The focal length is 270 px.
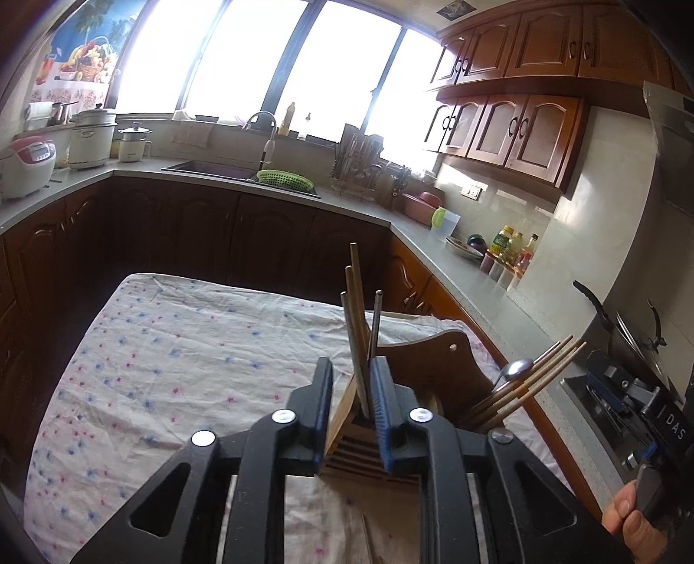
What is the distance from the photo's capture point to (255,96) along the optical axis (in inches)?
49.71

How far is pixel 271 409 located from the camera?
0.937 feet

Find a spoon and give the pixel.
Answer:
(514, 369)

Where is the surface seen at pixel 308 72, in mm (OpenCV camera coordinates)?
(-243, -1342, 1216)

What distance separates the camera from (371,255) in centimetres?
128.1

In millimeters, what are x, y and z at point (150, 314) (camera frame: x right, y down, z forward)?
(-295, 28, 325)

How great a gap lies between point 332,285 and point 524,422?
41.02 inches

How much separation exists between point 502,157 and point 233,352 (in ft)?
4.55

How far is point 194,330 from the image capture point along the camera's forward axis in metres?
0.34

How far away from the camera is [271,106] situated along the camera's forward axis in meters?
1.29

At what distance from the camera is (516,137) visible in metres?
0.94

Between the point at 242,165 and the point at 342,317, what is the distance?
132.4 centimetres

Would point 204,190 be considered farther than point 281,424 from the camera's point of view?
Yes

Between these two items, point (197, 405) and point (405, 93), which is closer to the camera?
point (197, 405)

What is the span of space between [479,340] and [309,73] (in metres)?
1.66

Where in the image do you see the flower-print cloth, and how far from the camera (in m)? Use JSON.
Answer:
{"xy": [174, 360], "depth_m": 0.282}

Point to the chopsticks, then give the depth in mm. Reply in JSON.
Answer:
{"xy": [360, 343], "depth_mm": 133}

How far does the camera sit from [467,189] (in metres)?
1.62

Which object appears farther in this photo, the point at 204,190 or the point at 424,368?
the point at 204,190

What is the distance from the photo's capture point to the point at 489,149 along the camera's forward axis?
1.16 m
